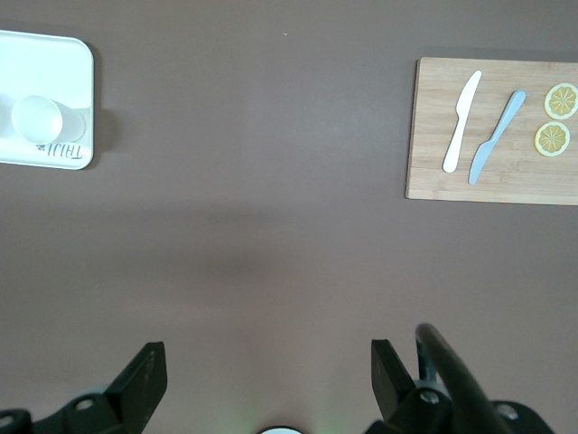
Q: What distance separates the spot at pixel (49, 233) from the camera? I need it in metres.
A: 0.647 m
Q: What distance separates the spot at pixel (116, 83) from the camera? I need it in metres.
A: 0.604 m
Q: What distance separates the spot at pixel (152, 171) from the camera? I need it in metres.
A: 0.627 m
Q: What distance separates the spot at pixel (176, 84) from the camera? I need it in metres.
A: 0.603 m
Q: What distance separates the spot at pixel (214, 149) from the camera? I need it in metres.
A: 0.621 m
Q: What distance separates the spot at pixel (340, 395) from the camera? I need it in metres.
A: 0.695 m
